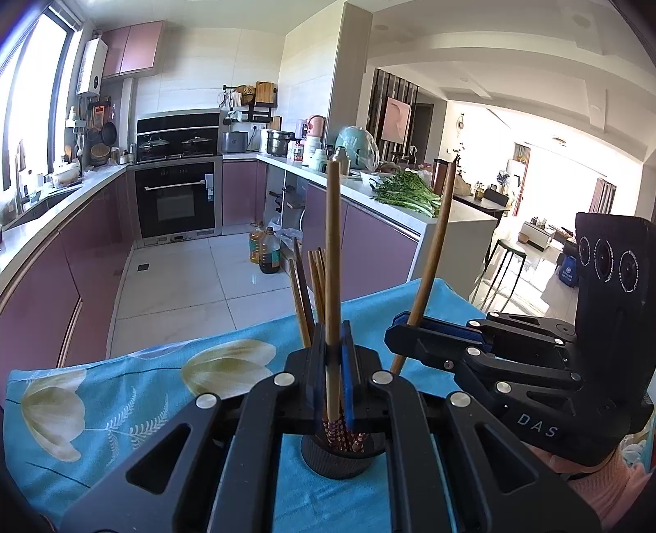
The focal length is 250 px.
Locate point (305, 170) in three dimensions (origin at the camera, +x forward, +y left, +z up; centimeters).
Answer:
(136.6, 12.9, 54.5)

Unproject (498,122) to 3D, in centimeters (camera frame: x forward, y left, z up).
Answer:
(398.0, -379.8, 321.5)

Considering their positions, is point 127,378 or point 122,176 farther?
point 122,176

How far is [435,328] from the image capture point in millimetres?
129

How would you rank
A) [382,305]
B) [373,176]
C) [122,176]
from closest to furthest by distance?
[382,305] → [373,176] → [122,176]

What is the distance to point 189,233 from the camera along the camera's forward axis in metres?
2.140

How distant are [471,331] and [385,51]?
3450mm

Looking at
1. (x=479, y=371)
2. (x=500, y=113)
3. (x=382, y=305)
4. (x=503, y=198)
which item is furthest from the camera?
(x=500, y=113)

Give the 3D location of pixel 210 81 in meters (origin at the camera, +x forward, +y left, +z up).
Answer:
(1.904, 1.245, 1.941)

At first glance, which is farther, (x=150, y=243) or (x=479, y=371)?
(x=150, y=243)

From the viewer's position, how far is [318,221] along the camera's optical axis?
135.0 cm

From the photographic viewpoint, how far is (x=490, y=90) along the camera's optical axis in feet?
8.716

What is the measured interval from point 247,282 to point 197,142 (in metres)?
1.426

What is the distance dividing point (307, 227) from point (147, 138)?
1942 millimetres

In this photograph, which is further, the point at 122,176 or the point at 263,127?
the point at 263,127

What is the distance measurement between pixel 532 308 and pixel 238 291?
2.993 m

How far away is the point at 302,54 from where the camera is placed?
175.5 cm

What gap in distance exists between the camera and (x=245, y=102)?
2.191 metres

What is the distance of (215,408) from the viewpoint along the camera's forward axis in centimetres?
6.2

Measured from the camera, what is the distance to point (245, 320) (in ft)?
4.669

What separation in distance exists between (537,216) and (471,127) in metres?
2.268

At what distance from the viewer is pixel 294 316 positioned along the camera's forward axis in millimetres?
394

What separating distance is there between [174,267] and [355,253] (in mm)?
1496
